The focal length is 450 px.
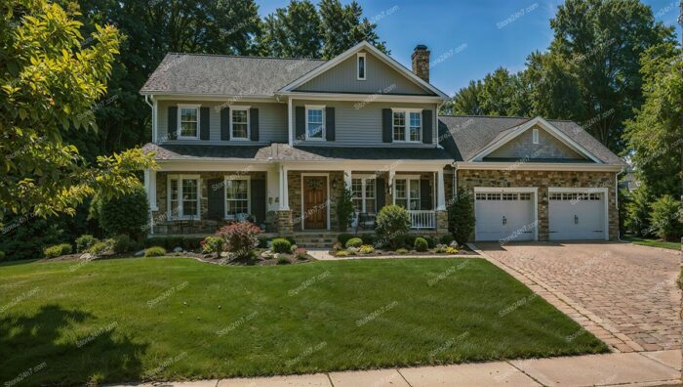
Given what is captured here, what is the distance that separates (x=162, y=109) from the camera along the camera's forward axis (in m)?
17.9

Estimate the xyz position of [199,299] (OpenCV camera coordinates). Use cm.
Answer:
(-261, 195, 826)

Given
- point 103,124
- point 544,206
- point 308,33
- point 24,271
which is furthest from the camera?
point 308,33

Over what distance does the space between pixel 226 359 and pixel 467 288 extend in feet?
16.9

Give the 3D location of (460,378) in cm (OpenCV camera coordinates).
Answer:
(160, 249, 605)

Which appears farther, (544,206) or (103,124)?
(103,124)

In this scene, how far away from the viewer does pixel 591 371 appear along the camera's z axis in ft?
20.7

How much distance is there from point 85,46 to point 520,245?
22.7 m

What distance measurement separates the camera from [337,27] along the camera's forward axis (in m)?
33.8

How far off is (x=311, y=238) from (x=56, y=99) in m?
11.5

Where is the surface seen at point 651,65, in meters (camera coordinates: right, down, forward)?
(15.21, -6.25, 22.05)

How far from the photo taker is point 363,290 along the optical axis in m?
8.93

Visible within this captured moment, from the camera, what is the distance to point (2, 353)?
646 centimetres

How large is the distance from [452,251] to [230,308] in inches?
330

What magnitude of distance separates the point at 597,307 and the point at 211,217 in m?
13.3

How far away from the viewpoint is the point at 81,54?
5.57m

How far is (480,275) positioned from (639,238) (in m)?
14.5

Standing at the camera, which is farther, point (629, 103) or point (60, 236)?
point (629, 103)

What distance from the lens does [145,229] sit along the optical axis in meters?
14.9

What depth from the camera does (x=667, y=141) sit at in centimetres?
2091

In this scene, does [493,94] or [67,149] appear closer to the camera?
[67,149]

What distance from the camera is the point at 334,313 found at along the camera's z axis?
26.0ft

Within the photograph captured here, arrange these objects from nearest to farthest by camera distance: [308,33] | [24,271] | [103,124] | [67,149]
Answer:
[67,149] < [24,271] < [103,124] < [308,33]
